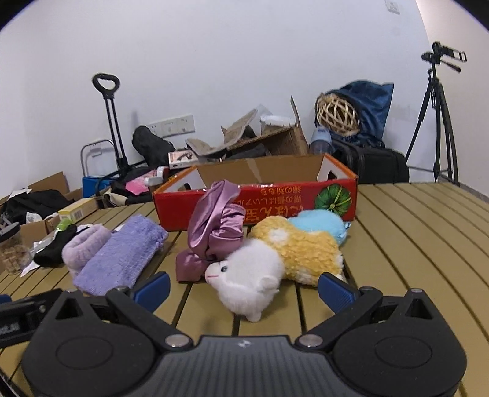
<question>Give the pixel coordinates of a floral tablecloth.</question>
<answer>This photo doesn't show any floral tablecloth.</answer>
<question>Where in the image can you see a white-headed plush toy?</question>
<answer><253, 280></answer>
